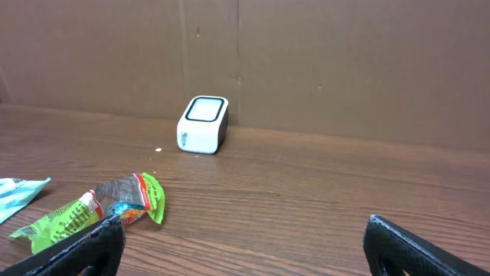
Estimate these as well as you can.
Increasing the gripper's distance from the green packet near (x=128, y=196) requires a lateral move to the right.
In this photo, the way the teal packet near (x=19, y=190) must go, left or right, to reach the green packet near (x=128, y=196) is right.
